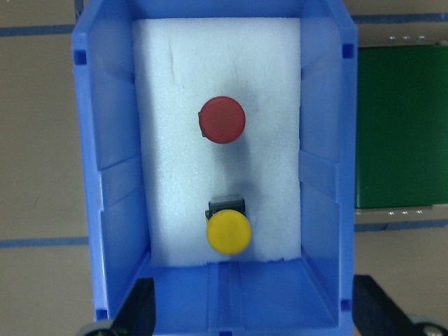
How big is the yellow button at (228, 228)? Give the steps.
Physical size ≈ 4.0 cm
Opposite edges: (228, 209), (228, 254)
Apparent size = 254 - 209 = 45 px
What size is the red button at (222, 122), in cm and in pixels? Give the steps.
Physical size ≈ 3.8 cm
Opposite edges: (222, 96), (222, 143)
Apparent size = 143 - 96 = 47 px
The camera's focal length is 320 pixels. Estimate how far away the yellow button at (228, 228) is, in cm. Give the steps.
Depth = focal length · physical size / apparent size = 320 · 4.0 / 45 = 28.4 cm
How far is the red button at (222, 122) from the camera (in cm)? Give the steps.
Depth = focal length · physical size / apparent size = 320 · 3.8 / 47 = 25.9 cm
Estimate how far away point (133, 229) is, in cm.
29.7
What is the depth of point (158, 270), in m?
0.337
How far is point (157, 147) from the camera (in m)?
0.317
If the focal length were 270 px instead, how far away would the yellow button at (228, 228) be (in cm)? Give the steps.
Depth = focal length · physical size / apparent size = 270 · 4.0 / 45 = 24.0 cm
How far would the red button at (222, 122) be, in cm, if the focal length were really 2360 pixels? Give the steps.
Depth = focal length · physical size / apparent size = 2360 · 3.8 / 47 = 190.8 cm
